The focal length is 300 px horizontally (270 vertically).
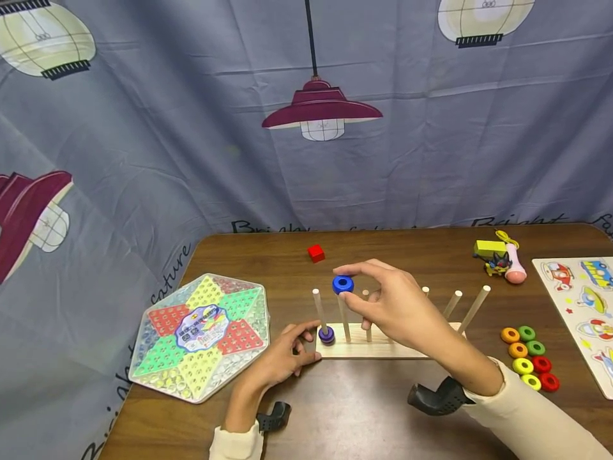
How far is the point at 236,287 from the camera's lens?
687 millimetres

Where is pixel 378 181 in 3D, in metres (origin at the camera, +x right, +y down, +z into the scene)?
(0.153, -0.113, 0.619)

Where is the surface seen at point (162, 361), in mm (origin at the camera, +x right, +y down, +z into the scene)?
(-268, 273, 594)

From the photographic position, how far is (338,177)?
0.617 metres

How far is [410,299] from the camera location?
31.5 centimetres

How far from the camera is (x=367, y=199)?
0.664 m

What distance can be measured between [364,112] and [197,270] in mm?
549

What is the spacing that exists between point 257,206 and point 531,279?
63.3 centimetres

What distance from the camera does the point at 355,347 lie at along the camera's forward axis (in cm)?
54.5

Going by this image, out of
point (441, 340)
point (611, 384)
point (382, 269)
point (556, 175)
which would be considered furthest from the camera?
point (556, 175)

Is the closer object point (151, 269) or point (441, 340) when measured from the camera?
point (441, 340)

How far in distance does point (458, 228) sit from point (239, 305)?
559mm

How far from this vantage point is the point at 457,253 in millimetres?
672

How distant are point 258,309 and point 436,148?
504 mm

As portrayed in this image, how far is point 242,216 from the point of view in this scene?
2.542 ft

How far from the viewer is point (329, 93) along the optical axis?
0.481 m

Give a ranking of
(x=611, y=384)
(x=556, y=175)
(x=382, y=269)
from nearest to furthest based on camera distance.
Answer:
1. (x=382, y=269)
2. (x=611, y=384)
3. (x=556, y=175)

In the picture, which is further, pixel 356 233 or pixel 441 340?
pixel 356 233

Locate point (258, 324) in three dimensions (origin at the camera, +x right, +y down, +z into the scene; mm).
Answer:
(-95, 212, 618)

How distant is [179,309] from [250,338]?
0.597ft

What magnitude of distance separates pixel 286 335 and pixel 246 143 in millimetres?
389

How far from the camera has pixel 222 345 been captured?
0.603 m

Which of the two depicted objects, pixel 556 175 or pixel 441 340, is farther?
pixel 556 175
